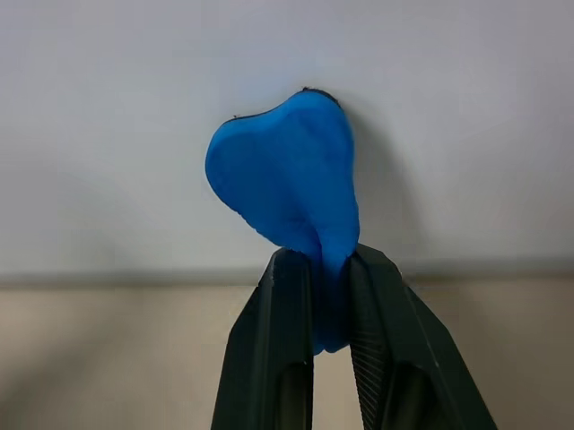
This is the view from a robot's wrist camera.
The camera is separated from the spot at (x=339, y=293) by 3 in.
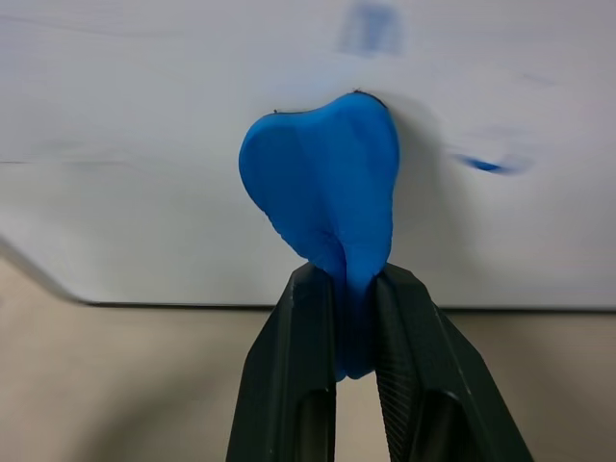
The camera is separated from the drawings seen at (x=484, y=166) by 4 in.
